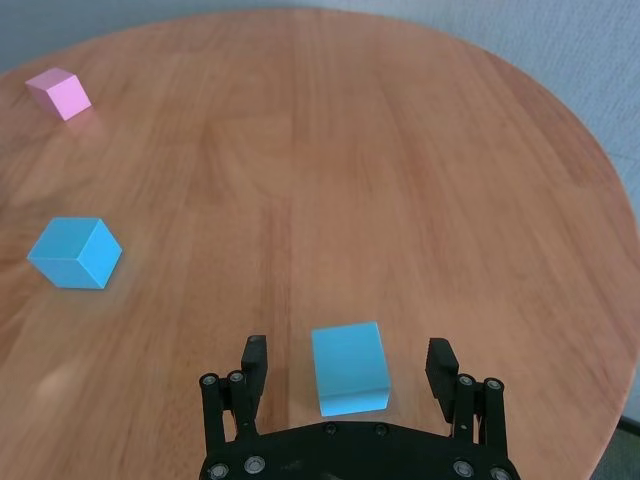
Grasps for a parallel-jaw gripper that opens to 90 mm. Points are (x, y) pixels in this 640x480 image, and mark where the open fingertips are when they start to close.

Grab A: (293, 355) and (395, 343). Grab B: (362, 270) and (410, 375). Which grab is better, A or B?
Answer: A

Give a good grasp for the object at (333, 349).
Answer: [[293, 384], [404, 373]]

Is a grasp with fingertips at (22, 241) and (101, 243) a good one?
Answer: No

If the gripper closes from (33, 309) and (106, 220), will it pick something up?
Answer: Yes

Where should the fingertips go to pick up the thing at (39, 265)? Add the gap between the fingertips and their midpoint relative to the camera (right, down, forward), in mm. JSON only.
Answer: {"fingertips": [[46, 313], [107, 219]], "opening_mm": 71, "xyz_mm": [-145, 12, 237]}

